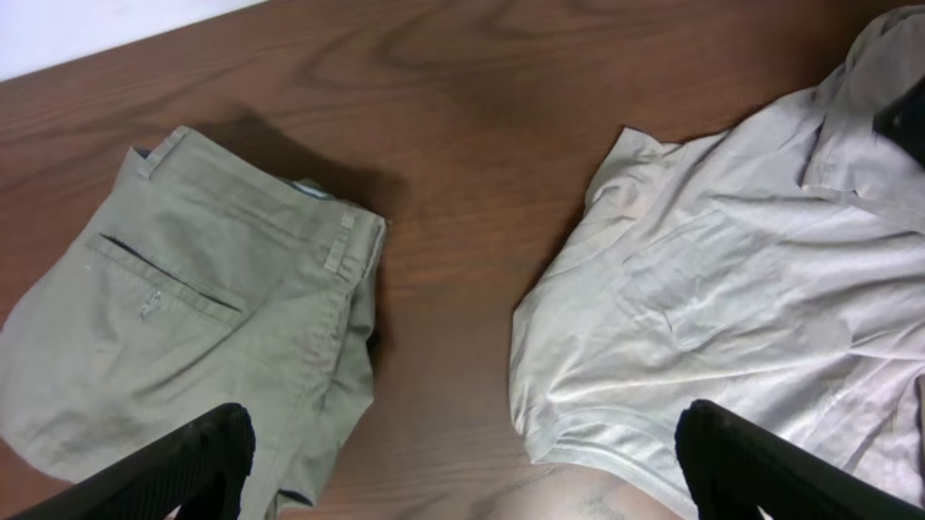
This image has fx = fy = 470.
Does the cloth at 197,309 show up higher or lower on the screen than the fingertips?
In the frame, the cloth at 197,309 appears higher than the fingertips.
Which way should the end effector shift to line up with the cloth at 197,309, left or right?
The cloth at 197,309? left.
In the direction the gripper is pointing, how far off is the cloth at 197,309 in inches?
It's 8.5 inches.
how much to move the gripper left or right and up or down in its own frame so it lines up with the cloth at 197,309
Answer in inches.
Move the gripper 7.6 inches left and 4.3 inches down.
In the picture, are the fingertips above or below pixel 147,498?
In the picture, the fingertips are above pixel 147,498.
